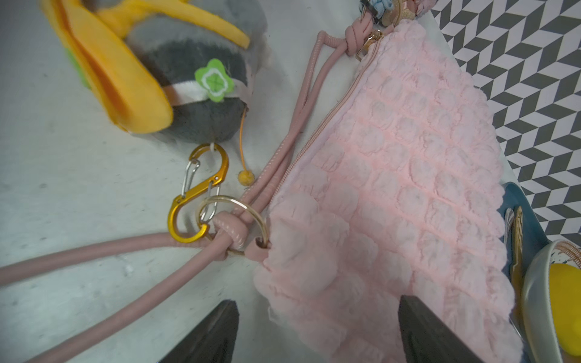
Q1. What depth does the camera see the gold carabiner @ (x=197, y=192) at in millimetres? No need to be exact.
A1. 114

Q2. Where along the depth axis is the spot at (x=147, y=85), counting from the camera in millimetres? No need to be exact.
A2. 74

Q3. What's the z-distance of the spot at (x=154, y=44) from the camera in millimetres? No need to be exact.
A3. 76

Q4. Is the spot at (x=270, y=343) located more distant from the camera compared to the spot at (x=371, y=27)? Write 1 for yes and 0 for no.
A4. 0

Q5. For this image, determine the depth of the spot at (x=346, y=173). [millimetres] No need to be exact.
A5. 145

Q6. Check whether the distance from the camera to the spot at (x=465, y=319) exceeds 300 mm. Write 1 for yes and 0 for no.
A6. 0

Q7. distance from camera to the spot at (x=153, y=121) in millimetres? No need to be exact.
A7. 81

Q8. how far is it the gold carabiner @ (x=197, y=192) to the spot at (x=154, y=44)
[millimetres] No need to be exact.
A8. 65

